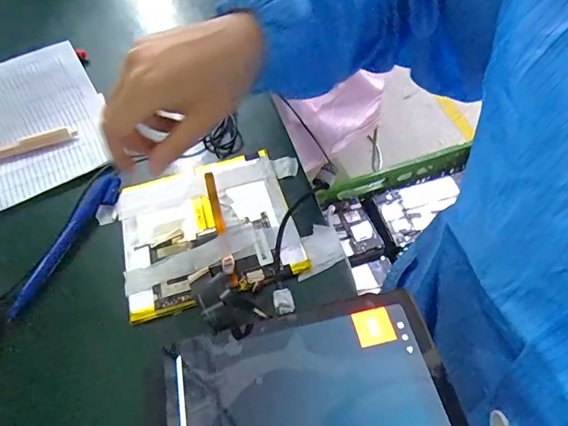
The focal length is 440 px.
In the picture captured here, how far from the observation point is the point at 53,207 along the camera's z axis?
386 millimetres

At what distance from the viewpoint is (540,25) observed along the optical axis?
20.7 centimetres

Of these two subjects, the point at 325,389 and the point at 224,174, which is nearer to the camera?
the point at 325,389

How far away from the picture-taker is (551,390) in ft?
0.69

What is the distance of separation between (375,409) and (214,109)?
20.3cm

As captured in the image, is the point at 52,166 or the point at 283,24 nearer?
the point at 283,24

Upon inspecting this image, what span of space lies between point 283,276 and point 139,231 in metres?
0.12

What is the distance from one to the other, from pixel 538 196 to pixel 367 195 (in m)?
0.84

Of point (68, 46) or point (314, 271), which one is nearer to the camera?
point (314, 271)

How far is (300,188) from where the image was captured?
1.179ft

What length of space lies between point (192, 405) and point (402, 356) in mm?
119

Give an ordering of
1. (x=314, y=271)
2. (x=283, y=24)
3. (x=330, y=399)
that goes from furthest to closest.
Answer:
(x=314, y=271) → (x=283, y=24) → (x=330, y=399)

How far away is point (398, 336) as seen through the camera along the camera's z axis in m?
0.26

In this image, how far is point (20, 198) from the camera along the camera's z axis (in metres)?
0.38

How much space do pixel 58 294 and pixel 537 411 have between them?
0.32 meters

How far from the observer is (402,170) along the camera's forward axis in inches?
40.45

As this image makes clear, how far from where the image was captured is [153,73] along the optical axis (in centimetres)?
25.6

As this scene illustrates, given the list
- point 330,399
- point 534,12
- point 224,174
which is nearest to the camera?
point 534,12

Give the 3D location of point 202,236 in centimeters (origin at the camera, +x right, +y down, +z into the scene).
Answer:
(-6.2, 1.8, 33.7)

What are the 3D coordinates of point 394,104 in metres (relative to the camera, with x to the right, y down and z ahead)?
(0.308, -0.303, 1.233)

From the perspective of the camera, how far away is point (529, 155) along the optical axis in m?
0.21

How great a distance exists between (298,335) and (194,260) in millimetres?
104

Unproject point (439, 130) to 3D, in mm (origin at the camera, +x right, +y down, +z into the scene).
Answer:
(458, -242, 1303)
